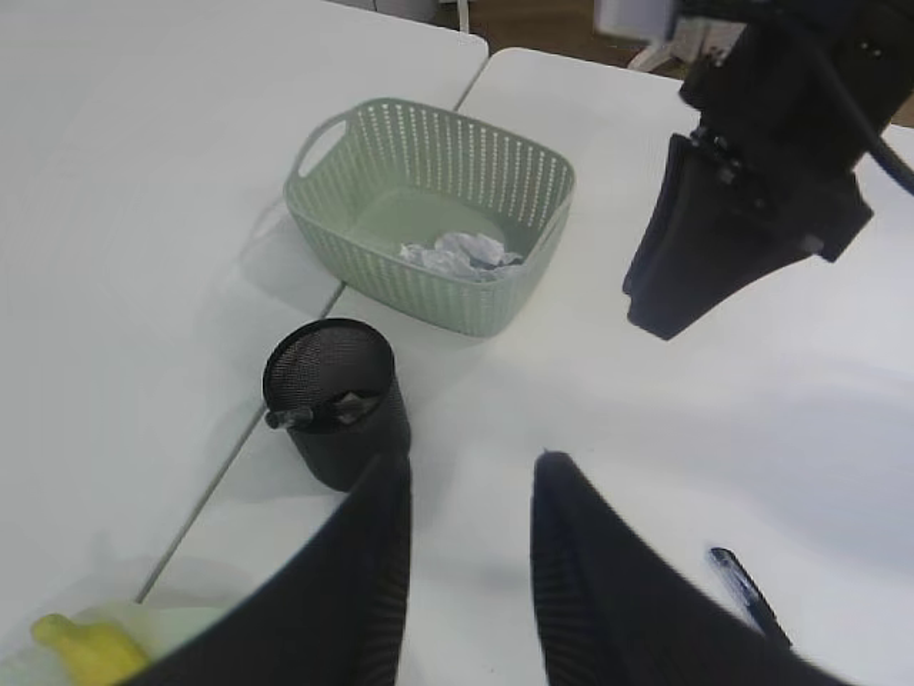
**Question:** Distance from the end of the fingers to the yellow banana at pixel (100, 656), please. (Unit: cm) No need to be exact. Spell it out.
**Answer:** thirty-seven centimetres

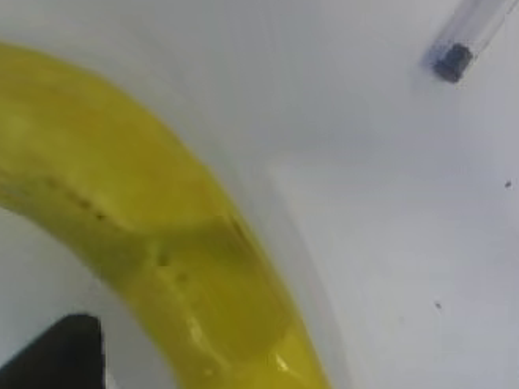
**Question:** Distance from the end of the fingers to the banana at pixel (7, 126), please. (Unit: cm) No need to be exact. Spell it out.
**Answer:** eight centimetres

